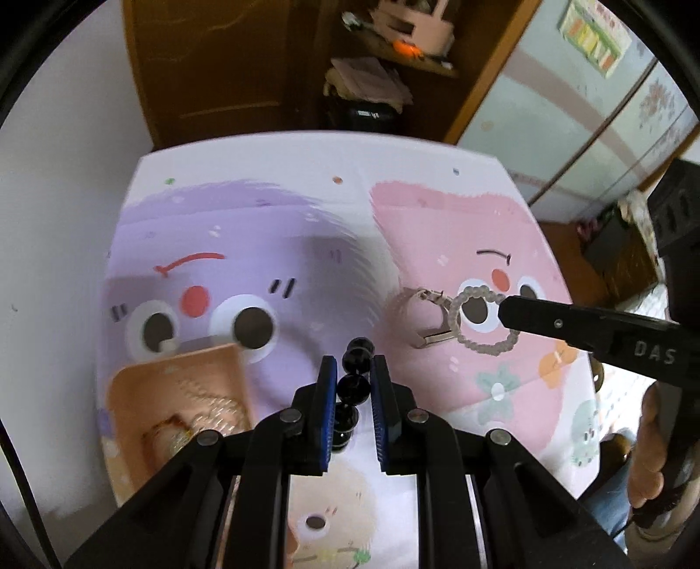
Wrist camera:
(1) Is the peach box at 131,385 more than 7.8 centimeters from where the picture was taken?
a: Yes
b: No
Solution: a
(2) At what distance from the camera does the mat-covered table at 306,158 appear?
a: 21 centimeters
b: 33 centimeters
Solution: b
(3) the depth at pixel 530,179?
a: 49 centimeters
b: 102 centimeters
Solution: b
